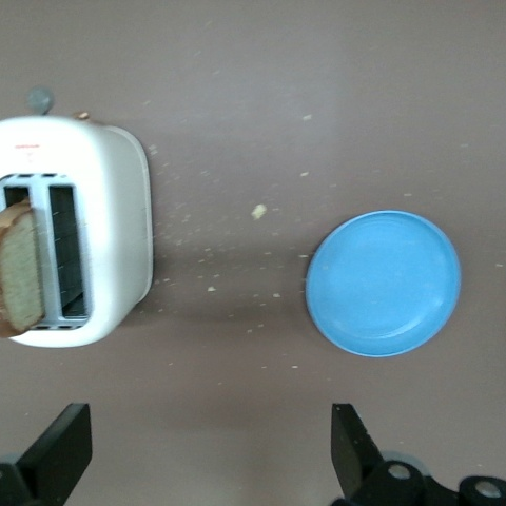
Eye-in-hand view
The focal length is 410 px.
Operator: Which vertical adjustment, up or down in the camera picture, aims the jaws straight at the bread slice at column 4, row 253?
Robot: up
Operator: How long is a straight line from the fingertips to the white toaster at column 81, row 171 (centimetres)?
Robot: approximately 28.0 centimetres
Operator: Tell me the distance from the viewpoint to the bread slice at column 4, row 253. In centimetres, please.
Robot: approximately 32.9 centimetres
